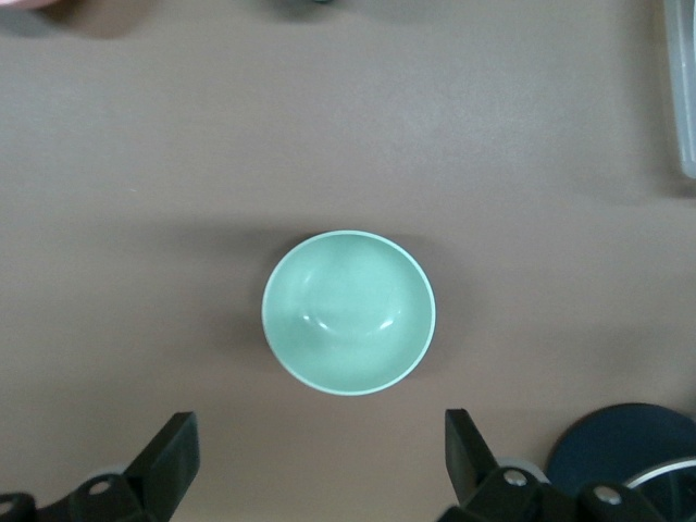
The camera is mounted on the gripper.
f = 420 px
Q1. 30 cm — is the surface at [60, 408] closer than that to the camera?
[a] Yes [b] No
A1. [b]

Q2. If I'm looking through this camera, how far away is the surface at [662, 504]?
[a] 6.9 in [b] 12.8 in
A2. [b]

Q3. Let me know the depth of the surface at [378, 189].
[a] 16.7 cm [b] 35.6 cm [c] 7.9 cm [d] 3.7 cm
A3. [b]

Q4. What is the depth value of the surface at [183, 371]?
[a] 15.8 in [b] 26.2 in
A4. [a]

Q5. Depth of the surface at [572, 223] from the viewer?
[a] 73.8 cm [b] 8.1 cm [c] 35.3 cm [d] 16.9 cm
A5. [c]

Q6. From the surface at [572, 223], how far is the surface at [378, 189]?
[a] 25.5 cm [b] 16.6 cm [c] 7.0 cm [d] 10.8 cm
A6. [b]

